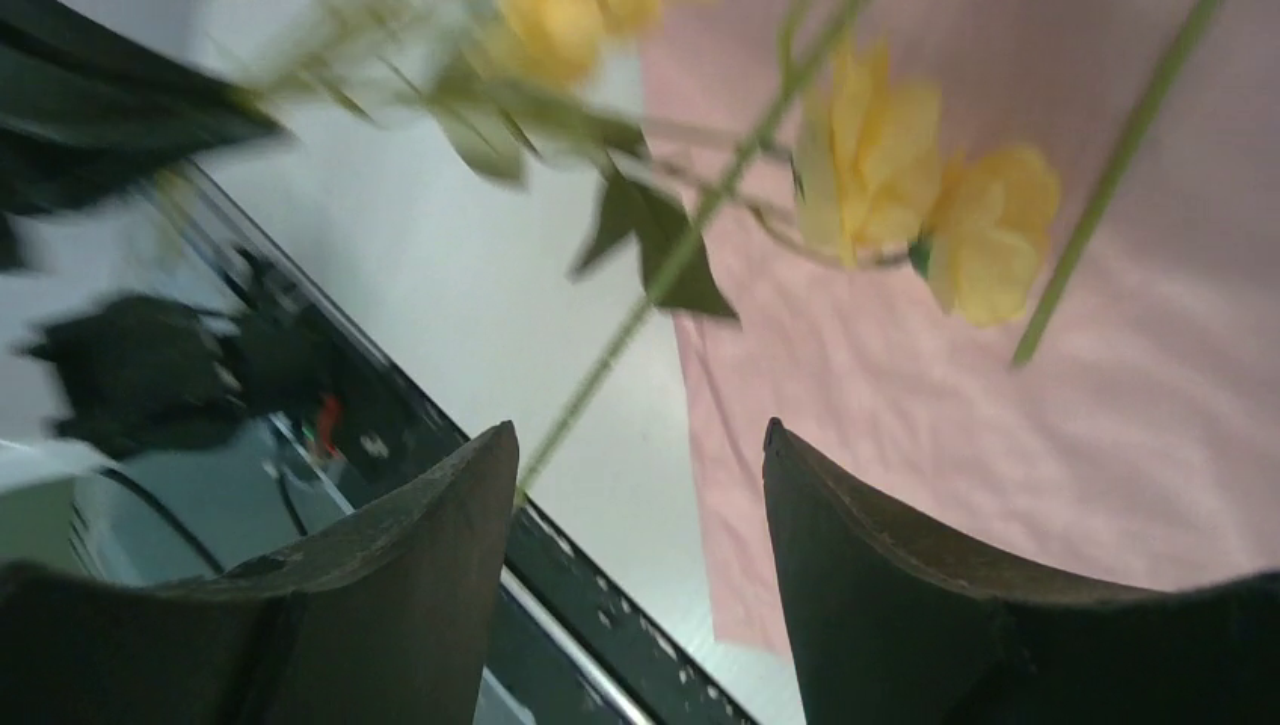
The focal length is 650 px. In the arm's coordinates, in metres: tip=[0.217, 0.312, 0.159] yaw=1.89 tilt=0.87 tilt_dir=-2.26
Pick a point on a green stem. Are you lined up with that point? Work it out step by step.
Green stem: pixel (1140, 121)
Spot straight below the gripper: (833, 346)
Error right in the image ~ 0.096 m
Error up in the image ~ 0.082 m
Image right, in the arm's axes = (cos(yaw), sin(yaw)) = (cos(1.89), sin(1.89)) = (-0.314, 0.949)
Image up, in the arm's axes = (-sin(yaw), cos(yaw)) = (-0.949, -0.314)
Move = error right * image right + error up * image up = 0.096 * (-0.314, 0.949) + 0.082 * (-0.949, -0.314) = (-0.108, 0.065) m
Goal = tip + move = (0.217, 0.312) + (-0.108, 0.065) = (0.109, 0.377) m
Distance to move = sqrt((-0.108)**2 + 0.065**2) = 0.126 m
Lined up (within 0.02 m)? 0.126 >= 0.02, so no
